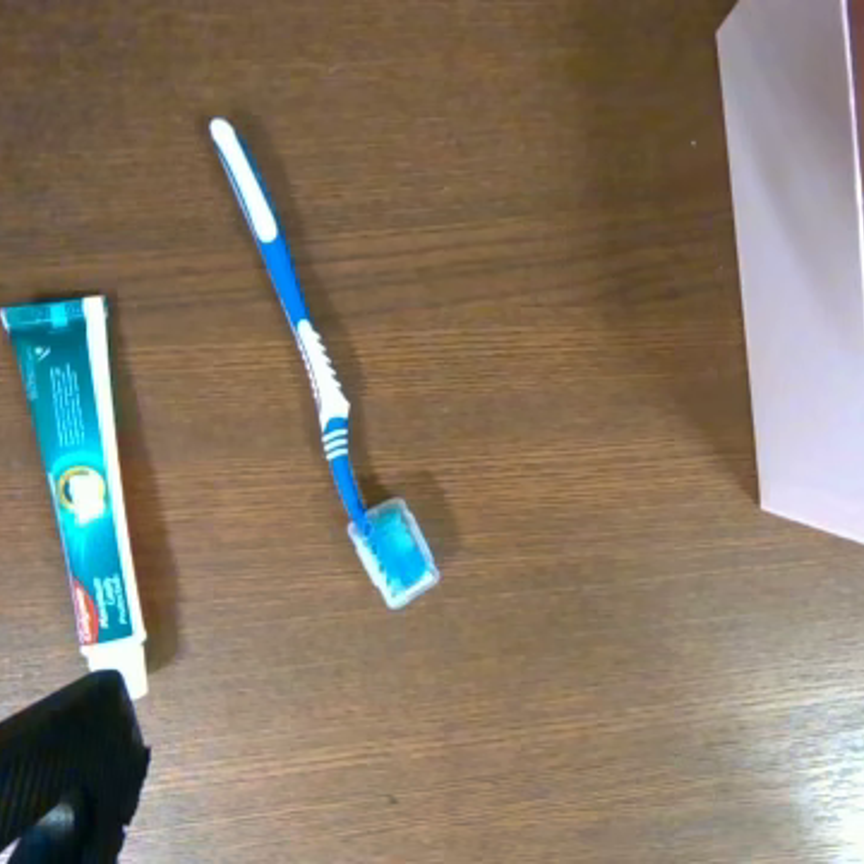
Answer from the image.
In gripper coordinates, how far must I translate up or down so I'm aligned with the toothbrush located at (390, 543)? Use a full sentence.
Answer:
The gripper's vertical error to the toothbrush located at (390, 543), expressed in its own frame, is 92 mm down.
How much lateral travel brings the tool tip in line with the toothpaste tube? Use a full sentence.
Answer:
The lateral move that lines the hand up with the toothpaste tube is 165 mm to the left.
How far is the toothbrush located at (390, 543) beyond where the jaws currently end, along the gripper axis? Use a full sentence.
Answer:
The along-axis distance from the fingertips to the toothbrush located at (390, 543) works out to 172 mm.
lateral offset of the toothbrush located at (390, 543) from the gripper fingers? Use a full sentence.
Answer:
For the fingers to line up with the toothbrush located at (390, 543), the hand should shift 48 mm to the left.
